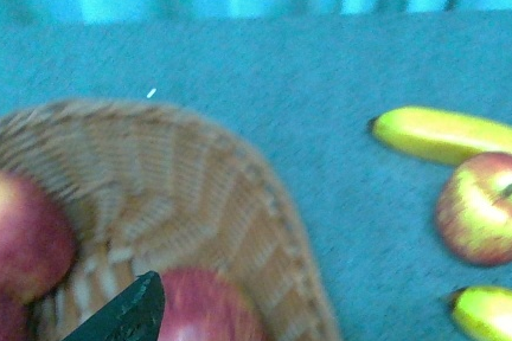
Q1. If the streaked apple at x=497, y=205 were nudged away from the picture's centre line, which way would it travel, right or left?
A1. right

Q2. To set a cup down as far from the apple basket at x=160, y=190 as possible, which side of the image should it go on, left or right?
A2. right

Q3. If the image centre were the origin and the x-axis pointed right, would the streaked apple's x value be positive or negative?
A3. positive

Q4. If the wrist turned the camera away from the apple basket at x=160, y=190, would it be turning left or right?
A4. right

